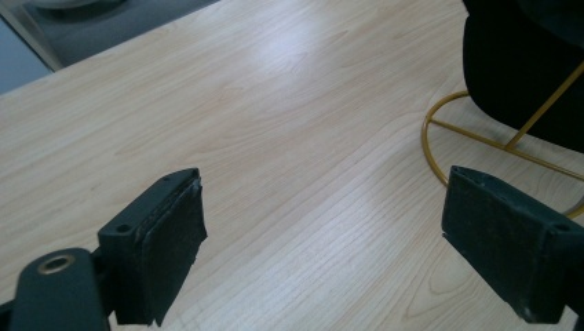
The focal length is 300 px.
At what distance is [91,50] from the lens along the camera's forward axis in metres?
1.333

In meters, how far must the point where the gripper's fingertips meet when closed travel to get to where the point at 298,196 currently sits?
0.166

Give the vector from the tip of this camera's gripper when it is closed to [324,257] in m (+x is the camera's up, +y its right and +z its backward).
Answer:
(-0.068, 0.017, -0.134)

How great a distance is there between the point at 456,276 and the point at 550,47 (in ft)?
0.606

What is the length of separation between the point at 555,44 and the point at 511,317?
200 millimetres

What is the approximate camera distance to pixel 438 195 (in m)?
0.270

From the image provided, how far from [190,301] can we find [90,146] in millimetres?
209

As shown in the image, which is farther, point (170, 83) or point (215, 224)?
point (170, 83)

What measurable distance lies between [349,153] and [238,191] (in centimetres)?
11.5

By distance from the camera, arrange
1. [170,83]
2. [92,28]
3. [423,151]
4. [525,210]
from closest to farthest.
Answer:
1. [525,210]
2. [423,151]
3. [170,83]
4. [92,28]

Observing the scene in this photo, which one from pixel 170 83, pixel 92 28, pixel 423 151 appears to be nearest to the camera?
pixel 423 151

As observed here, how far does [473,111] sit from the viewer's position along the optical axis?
320 millimetres

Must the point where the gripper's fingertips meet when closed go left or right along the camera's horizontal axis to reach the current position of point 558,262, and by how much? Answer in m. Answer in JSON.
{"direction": "right", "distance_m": 0.047}

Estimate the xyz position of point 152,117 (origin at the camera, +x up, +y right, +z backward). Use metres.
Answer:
(0.055, -0.160, -0.340)

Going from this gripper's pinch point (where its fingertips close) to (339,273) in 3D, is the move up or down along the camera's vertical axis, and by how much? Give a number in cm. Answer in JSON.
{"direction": "down", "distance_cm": 7.9}

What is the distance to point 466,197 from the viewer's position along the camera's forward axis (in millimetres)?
87

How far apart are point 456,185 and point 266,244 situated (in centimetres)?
19.1

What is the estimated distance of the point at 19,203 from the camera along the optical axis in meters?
0.291

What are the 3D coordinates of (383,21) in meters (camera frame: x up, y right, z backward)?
(0.200, 0.127, -0.412)

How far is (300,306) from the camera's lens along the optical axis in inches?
9.02

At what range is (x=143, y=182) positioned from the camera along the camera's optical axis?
296mm

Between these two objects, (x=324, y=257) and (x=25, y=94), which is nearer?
(x=324, y=257)

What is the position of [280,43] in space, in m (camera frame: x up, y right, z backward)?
(0.163, -0.016, -0.397)

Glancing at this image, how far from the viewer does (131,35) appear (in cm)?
137.9

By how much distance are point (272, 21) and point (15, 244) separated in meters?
0.388

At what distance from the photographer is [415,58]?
36.9 centimetres

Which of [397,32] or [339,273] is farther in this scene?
[397,32]
